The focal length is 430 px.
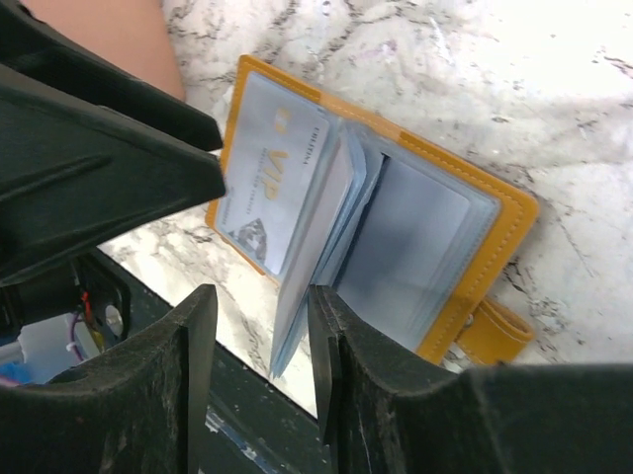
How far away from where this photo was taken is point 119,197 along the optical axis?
5.10 inches

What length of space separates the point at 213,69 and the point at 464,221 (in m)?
0.166

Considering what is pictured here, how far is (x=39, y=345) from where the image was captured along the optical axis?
579 mm

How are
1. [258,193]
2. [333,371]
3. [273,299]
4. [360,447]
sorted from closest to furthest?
[360,447] < [333,371] < [258,193] < [273,299]

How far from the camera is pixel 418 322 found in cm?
17.3

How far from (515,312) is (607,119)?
0.070 metres

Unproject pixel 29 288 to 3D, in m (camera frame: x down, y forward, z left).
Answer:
(0.047, 0.370, 0.263)

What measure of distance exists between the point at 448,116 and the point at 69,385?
0.150 metres

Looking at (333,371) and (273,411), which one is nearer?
(333,371)

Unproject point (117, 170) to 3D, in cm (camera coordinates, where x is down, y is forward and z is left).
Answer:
(-2.0, 12.5, 6.0)

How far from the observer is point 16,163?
114mm

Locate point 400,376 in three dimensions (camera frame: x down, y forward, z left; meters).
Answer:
(0.023, 0.072, -0.014)

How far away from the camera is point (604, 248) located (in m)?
0.141

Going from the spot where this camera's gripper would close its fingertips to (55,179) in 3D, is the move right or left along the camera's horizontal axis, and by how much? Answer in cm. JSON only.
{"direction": "left", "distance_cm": 5.7}

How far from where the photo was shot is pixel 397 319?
181 mm

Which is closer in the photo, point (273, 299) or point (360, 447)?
point (360, 447)

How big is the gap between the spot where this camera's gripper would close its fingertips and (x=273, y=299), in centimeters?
9.9

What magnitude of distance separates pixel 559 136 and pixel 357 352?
10.5 cm

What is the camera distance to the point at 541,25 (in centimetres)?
14.0

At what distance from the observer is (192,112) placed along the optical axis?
16.2 centimetres

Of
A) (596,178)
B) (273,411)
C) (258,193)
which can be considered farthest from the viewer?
(273,411)

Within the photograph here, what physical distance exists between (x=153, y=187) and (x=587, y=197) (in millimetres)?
137

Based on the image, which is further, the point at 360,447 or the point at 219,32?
the point at 219,32

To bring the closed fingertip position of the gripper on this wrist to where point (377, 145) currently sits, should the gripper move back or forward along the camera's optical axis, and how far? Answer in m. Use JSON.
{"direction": "forward", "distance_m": 0.025}

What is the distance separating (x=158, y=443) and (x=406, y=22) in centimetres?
16.3

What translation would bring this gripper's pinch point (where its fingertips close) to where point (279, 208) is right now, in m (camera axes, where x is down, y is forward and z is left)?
(-0.033, 0.065, 0.000)

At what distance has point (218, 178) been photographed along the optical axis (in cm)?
13.6
